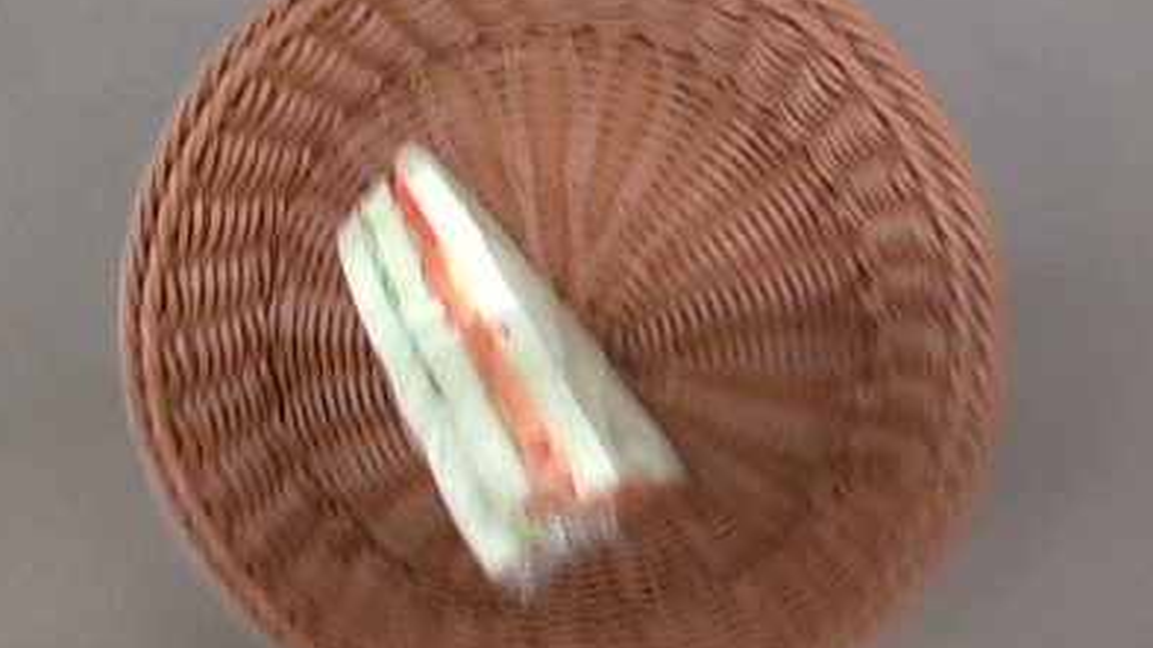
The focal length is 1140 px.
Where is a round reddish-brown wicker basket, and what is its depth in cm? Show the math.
Location: (705, 145)
Edges: (252, 14), (872, 634)
Span in pixels = √((872 - 252)² + (634 - 14)²) = 877 px
Real span ≈ 28.7 cm
Depth = focal length × real span / span in pixels = 1140 × 28.7 / 877 = 37.3 cm
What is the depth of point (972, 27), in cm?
39.9
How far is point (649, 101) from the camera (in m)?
0.393
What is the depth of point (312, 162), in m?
0.398
